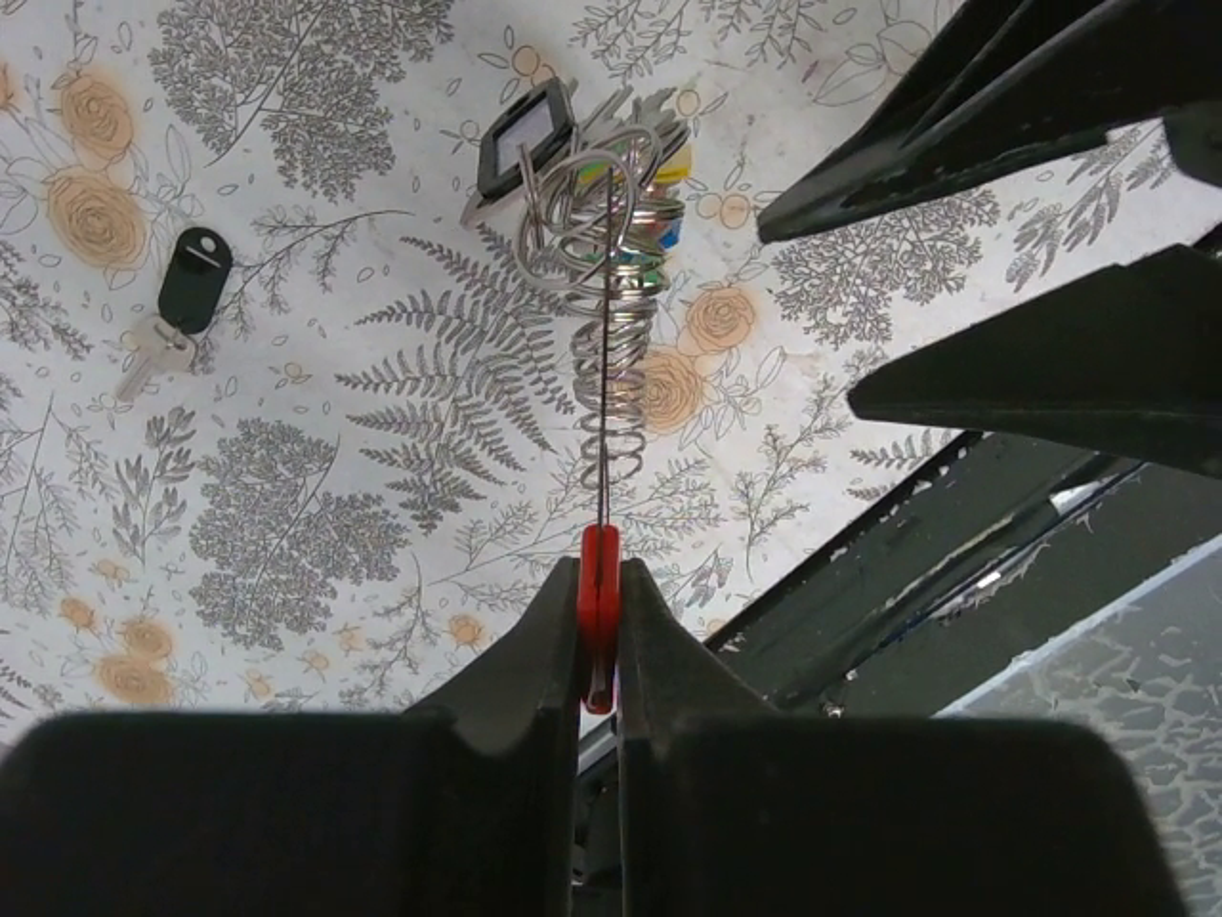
To pick up the black tag, how wide is it across?
=> 0.9 inches
